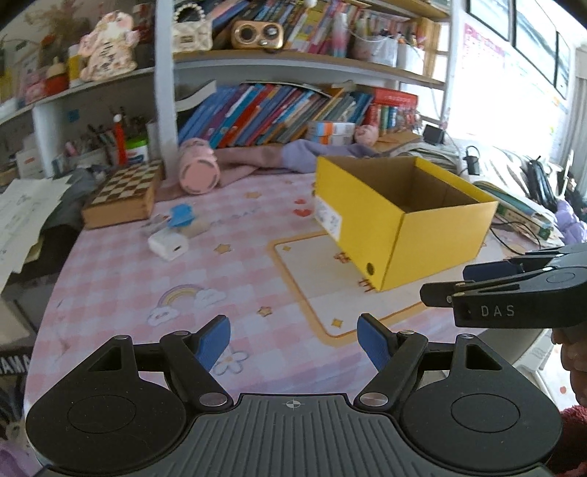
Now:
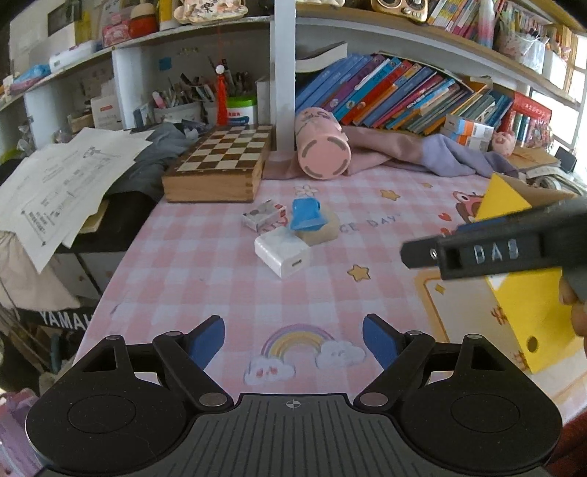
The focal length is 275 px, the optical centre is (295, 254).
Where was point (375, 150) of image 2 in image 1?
[243, 163]
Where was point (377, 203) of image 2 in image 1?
[242, 202]
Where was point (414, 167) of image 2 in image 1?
[279, 171]
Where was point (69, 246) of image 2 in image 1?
[18, 273]
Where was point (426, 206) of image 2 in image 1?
[284, 197]
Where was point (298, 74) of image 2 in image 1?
[179, 113]
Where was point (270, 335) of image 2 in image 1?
[162, 294]
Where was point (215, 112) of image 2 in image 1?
[117, 155]
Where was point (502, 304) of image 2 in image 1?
[345, 249]
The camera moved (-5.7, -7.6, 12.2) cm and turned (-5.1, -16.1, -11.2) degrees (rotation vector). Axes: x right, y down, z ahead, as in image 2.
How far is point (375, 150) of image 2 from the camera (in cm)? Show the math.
Same point in image 1: (243, 163)
Lens distortion: too large to triangulate
Depth: about 51.1 cm
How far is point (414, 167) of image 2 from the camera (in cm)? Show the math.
Same point in image 1: (279, 171)
Lens distortion: too large to triangulate
Depth: about 52.2 cm
